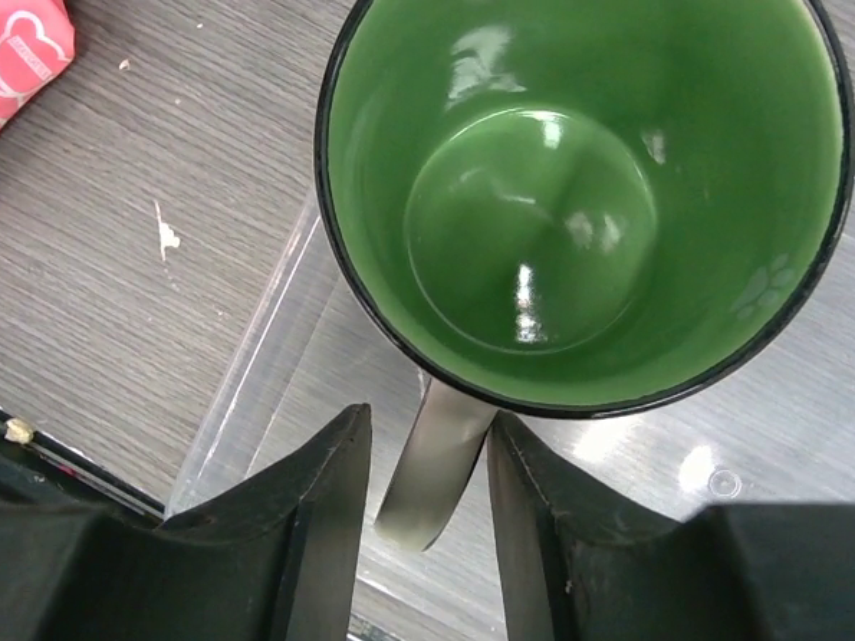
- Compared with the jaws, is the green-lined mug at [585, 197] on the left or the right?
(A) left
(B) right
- B
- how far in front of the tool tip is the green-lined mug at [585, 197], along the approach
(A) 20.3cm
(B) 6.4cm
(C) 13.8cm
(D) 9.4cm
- B
